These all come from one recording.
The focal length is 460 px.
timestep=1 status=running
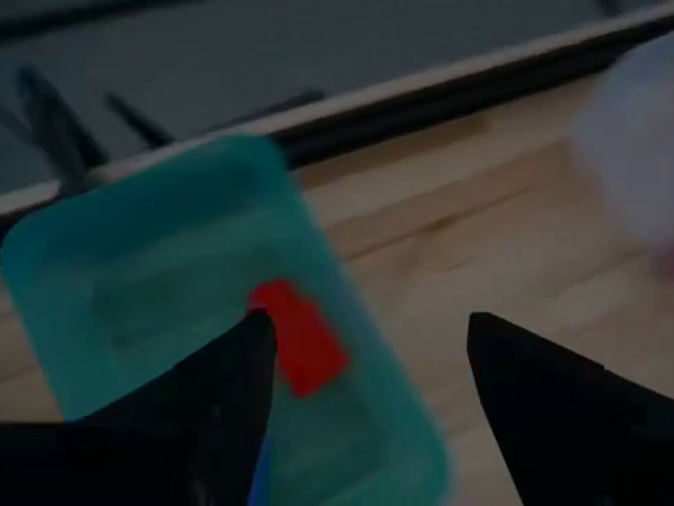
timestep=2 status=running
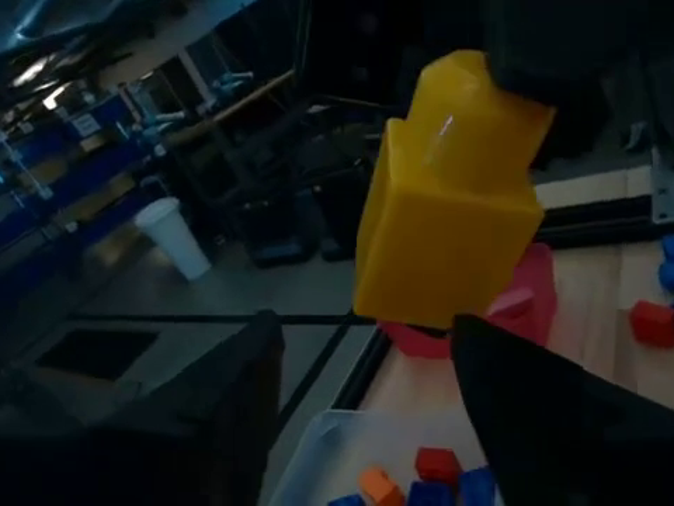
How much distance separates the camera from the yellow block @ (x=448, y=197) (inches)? 3.4 in
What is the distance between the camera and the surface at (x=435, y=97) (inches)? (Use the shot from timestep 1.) 11.5 in
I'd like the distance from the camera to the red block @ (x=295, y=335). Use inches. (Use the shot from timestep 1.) 8.8 in
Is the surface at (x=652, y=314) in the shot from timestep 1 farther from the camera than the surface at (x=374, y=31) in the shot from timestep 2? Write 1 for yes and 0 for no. 1
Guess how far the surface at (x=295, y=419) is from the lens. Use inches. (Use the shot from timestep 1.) 9.5 in
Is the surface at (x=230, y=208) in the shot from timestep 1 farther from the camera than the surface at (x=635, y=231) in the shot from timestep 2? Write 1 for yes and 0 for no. 0
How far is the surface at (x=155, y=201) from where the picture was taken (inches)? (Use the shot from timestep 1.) 9.1 in
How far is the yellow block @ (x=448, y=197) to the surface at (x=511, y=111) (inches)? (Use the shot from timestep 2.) 0.7 in
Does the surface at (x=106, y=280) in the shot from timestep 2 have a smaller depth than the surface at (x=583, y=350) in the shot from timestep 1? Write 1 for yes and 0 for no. 0
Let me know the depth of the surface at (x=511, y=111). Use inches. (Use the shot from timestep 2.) 3.0 in
